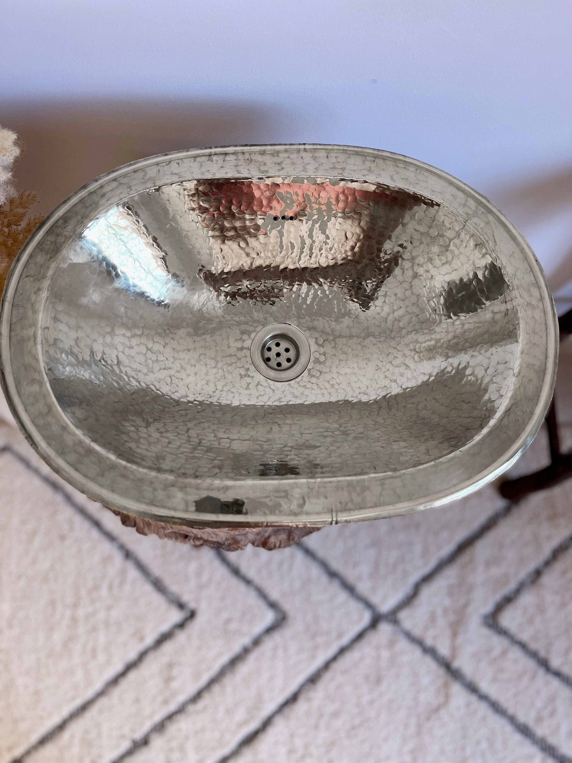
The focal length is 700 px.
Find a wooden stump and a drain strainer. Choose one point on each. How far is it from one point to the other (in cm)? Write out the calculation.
Wooden stump: pixel (218, 534), depth ≈ 70.8 cm
Drain strainer: pixel (280, 352), depth ≈ 69.9 cm
Difference across the image ≈ 19.5 cm
Depth difference = 70.8 - 69.9 = 0.9 cm
Straight-line distance = √(difference across the image² + depth difference²) = √(19.5² + 0.9²) = 19.5 cm
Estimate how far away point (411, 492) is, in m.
0.536
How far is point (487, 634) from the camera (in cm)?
100.8
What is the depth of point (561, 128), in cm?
72.9
